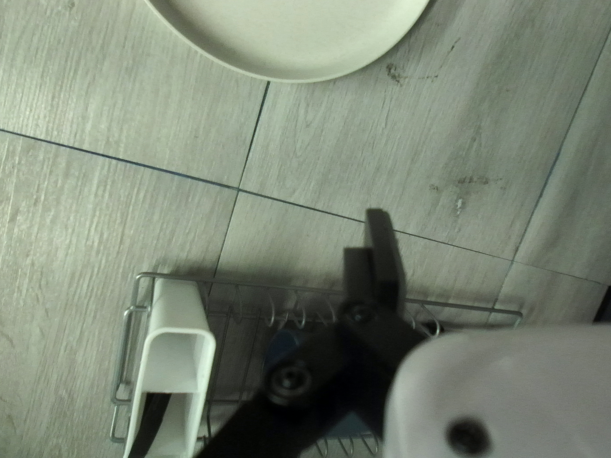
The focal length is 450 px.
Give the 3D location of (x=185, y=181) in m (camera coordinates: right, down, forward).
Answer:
(-0.094, -0.038, 0.371)

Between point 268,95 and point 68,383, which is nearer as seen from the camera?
point 268,95

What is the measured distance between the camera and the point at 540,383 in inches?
2.86

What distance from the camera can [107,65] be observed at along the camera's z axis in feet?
1.093

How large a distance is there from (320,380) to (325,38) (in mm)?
319

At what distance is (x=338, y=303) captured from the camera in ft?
1.448

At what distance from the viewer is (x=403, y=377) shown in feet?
0.260

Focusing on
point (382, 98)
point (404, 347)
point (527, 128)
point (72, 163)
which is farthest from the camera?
point (527, 128)

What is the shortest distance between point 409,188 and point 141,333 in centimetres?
26.8

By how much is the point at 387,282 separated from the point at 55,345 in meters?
0.359

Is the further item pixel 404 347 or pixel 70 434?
pixel 70 434

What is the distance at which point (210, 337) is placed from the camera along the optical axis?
0.344 m

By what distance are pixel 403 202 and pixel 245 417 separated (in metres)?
0.355

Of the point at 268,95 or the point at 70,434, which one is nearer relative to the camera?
the point at 268,95

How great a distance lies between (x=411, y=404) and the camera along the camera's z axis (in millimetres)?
74

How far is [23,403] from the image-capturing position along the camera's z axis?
392 mm

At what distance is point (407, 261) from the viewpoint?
1.472ft

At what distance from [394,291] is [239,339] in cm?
33.3

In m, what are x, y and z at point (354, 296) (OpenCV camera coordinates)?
(0.013, 0.017, 0.119)

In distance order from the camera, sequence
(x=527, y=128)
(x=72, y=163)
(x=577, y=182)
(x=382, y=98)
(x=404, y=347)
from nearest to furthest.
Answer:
(x=404, y=347)
(x=72, y=163)
(x=382, y=98)
(x=527, y=128)
(x=577, y=182)

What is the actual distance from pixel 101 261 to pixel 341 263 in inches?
7.98

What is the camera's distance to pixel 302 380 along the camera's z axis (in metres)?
0.097

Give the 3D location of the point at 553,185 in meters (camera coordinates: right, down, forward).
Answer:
(0.261, -0.046, 0.469)
